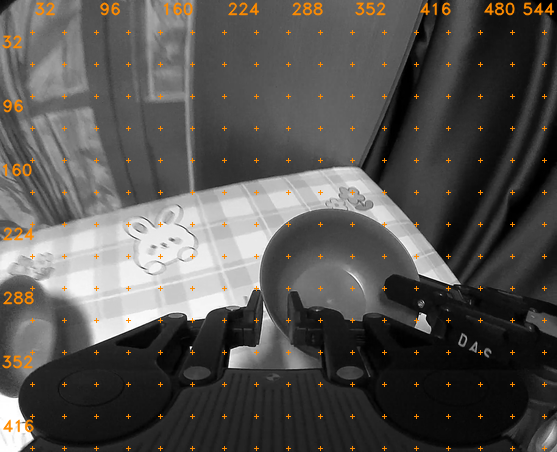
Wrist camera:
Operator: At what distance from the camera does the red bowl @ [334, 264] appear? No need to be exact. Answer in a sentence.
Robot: The camera is 219mm from the red bowl @ [334, 264].
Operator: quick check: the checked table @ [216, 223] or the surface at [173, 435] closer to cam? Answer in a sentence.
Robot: The surface at [173, 435] is in front.
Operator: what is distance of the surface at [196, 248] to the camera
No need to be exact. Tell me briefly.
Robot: Around 247mm.
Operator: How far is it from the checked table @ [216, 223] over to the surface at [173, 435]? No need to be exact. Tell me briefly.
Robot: ~244mm
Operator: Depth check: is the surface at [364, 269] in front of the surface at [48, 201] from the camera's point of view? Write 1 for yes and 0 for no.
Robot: 1
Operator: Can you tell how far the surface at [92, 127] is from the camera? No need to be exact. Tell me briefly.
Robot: Depth: 224mm.
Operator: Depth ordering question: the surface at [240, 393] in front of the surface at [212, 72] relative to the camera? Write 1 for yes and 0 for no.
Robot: 1
